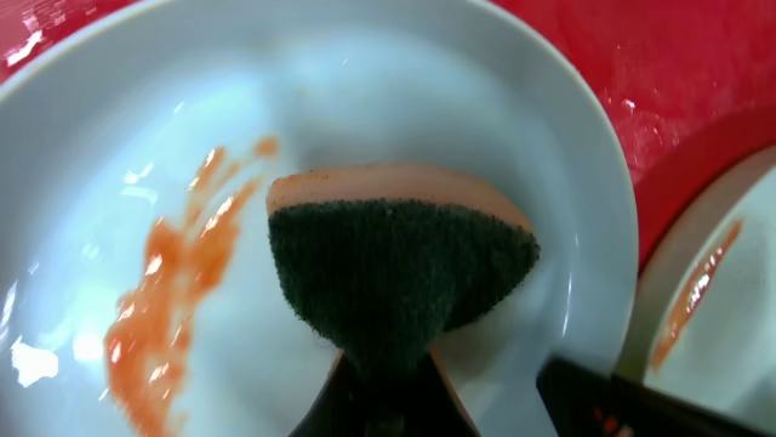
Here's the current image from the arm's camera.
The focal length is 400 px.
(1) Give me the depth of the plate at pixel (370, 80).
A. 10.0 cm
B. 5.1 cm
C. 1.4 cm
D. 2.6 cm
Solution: A
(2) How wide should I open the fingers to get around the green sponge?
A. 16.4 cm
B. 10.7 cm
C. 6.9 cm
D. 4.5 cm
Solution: D
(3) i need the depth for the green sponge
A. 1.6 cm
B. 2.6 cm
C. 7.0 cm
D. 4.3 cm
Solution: C
